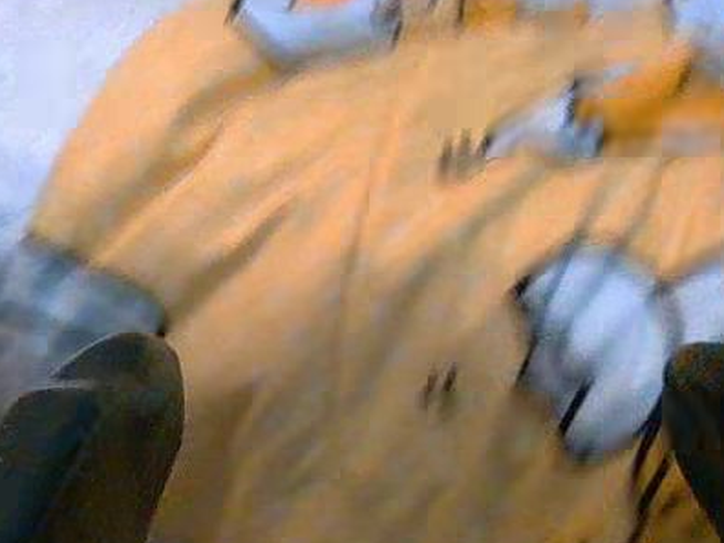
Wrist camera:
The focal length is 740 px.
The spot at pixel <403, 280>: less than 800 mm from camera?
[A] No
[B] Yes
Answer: B
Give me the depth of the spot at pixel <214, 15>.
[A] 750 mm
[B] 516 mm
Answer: B
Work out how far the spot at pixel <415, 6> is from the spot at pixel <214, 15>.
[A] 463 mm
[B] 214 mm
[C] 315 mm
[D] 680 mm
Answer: B
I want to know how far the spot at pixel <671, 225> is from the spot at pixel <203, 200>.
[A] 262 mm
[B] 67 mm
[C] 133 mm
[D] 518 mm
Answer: A
